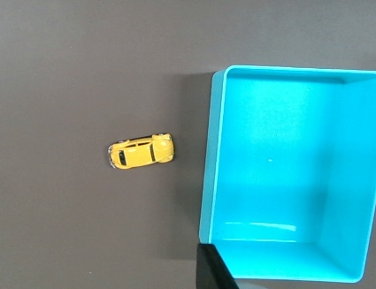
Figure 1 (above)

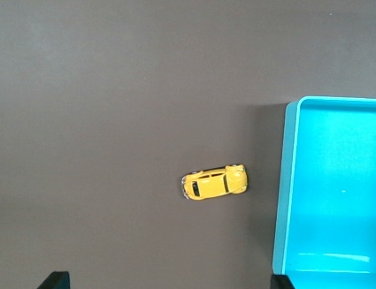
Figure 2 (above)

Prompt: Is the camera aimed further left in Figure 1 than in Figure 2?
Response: no

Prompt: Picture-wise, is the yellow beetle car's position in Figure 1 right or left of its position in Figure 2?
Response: left

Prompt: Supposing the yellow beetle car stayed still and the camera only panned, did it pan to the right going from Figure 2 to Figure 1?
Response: yes

